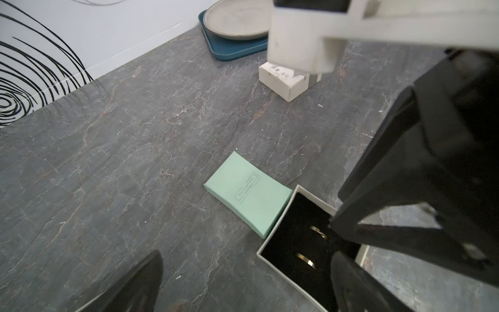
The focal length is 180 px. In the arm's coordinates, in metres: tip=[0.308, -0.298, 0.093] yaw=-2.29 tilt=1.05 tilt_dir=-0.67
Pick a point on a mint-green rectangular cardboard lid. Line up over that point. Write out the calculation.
Mint-green rectangular cardboard lid: pixel (255, 196)
Going straight down, the gripper lands at: (256, 266)
Error right in the picture ≈ 0.003 m
Error up in the picture ≈ 0.056 m
Picture right, in the arm's axes = (cos(yaw), sin(yaw)) = (cos(-2.29), sin(-2.29)) = (-0.659, -0.752)
Picture up, in the arm's axes = (-sin(yaw), cos(yaw)) = (0.752, -0.659)
Move = error right · picture right + error up · picture up = 0.003 · (-0.659, -0.752) + 0.056 · (0.752, -0.659) = (0.040, -0.039) m
New position = tip + move = (0.308, -0.298) + (0.040, -0.039) = (0.348, -0.337) m
Length of the move = √(0.040² + (-0.039)²) = 0.056 m
Lined up already (within 0.02 m)? 0.056 ≥ 0.02, so no
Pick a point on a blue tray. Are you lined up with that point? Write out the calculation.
Blue tray: pixel (226, 49)
Going straight down, the gripper lands at: (256, 266)
Error right in the picture ≈ -0.049 m
Error up in the picture ≈ 0.360 m
Picture right, in the arm's axes = (cos(yaw), sin(yaw)) = (cos(-2.29), sin(-2.29)) = (-0.659, -0.752)
Picture up, in the arm's axes = (-sin(yaw), cos(yaw)) = (0.752, -0.659)
Move = error right · picture right + error up · picture up = -0.049 · (-0.659, -0.752) + 0.360 · (0.752, -0.659) = (0.303, -0.200) m
New position = tip + move = (0.308, -0.298) + (0.303, -0.200) = (0.611, -0.498) m
Length of the move = √(0.303² + (-0.200)²) = 0.363 m
Lined up (within 0.02 m)? 0.363 ≥ 0.02, so no
